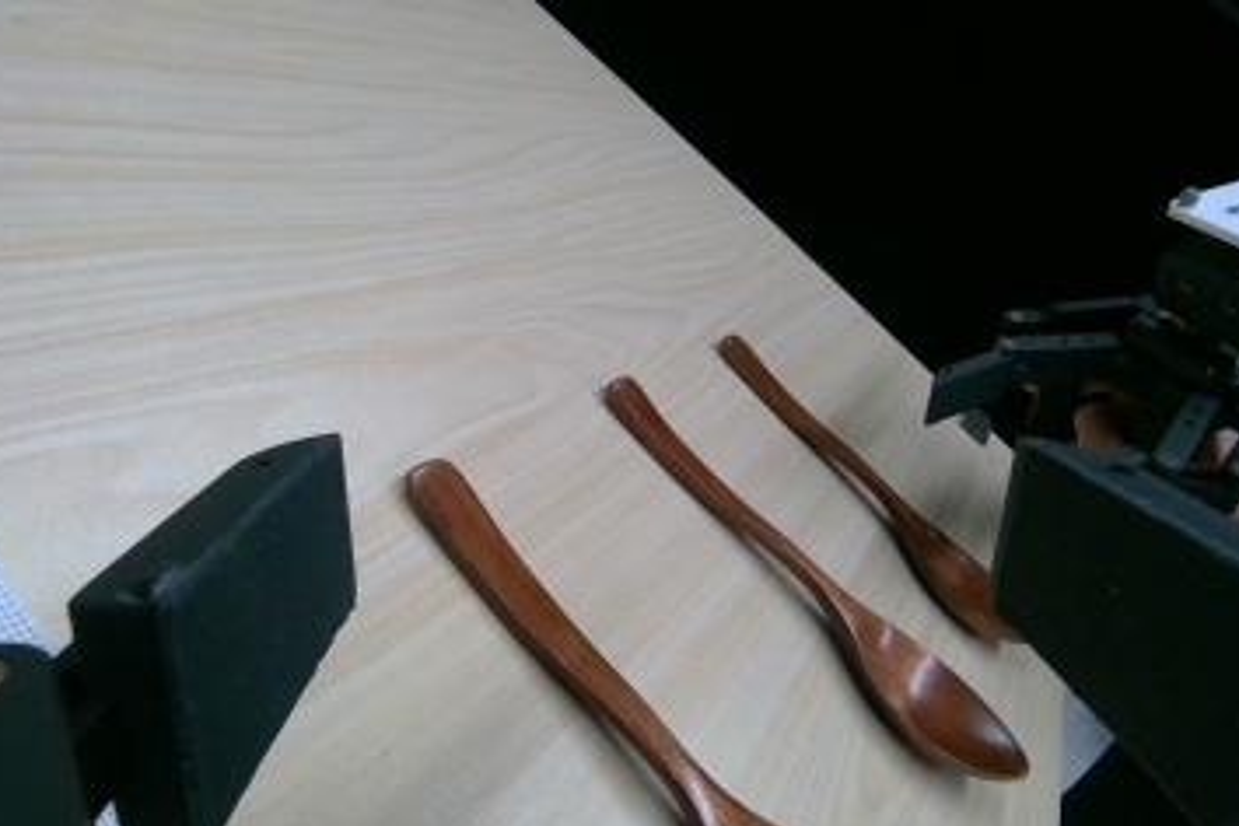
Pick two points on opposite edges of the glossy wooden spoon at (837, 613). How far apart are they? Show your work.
Physical size ≈ 17.9 cm
Endpoints: (610, 386), (1004, 780)
Size in pixels = √((1004 − 610)² + (780 − 386)²) = 557 px
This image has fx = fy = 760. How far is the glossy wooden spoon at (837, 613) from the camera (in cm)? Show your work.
Depth = focal length × physical size ÷ size in pixels = 760 × 17.9 ÷ 557 = 24.4 cm
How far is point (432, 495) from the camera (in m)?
0.197
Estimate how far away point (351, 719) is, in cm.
15.4
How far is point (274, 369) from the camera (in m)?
0.204
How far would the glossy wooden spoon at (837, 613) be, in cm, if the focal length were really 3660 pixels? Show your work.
Depth = focal length × physical size ÷ size in pixels = 3660 × 17.9 ÷ 557 = 117.6 cm
